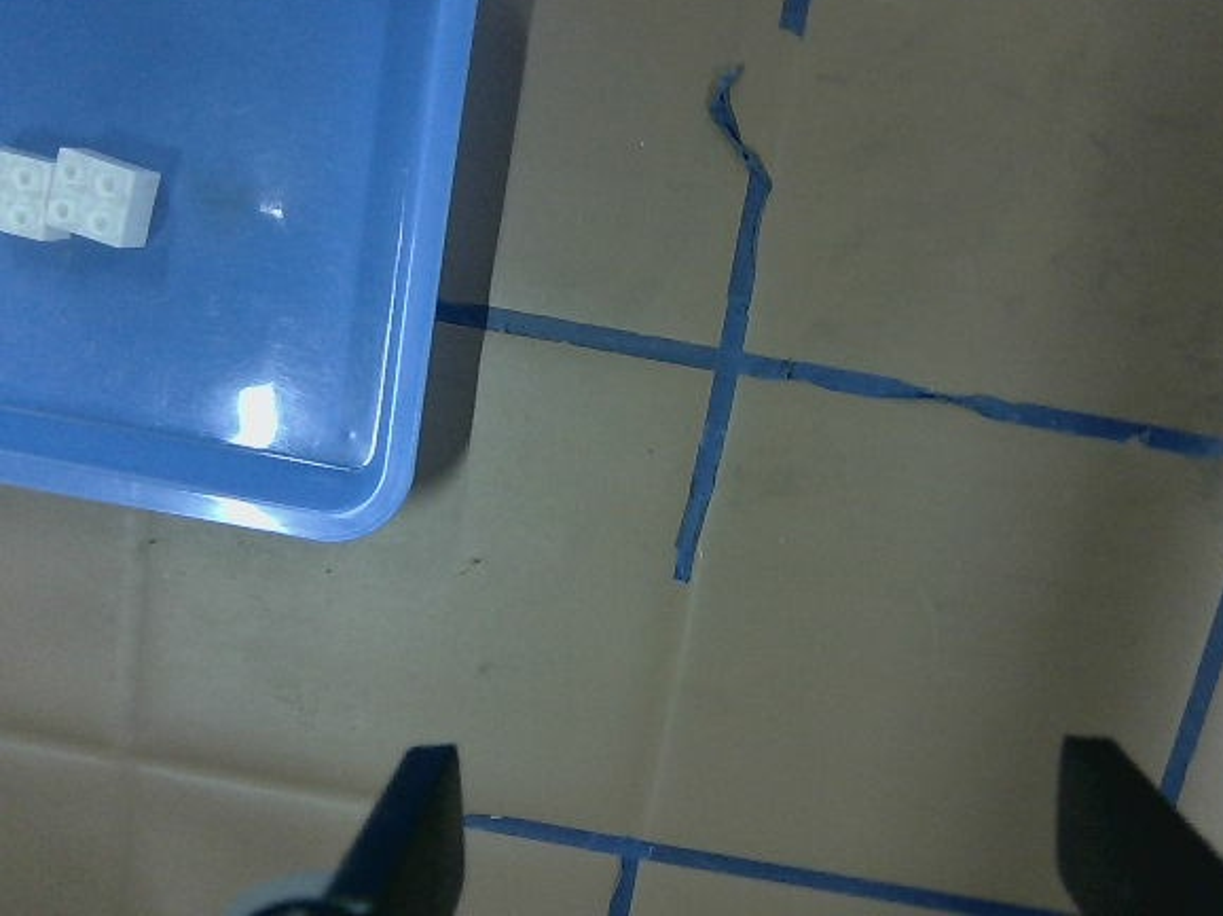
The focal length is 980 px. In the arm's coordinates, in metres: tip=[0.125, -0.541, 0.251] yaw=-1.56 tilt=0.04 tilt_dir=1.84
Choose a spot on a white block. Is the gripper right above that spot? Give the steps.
White block: at (100, 197)
Spot straight below the gripper: (733, 465)
Error right in the picture ~ -0.252 m
Error up in the picture ~ 0.120 m
Picture right, in the arm's axes = (cos(yaw), sin(yaw)) = (cos(-1.56), sin(-1.56)) = (0.011, -1.000)
Picture up, in the arm's axes = (-sin(yaw), cos(yaw)) = (1.000, 0.011)
Move = error right * picture right + error up * picture up = -0.252 * (0.011, -1.000) + 0.120 * (1.000, 0.011) = (0.117, 0.253) m
Target = tip + move = (0.125, -0.541) + (0.117, 0.253) = (0.242, -0.288) m
Distance to move = sqrt(0.117**2 + 0.253**2) = 0.279 m
Lined up (within 0.02 m)? 0.279 >= 0.02, so no
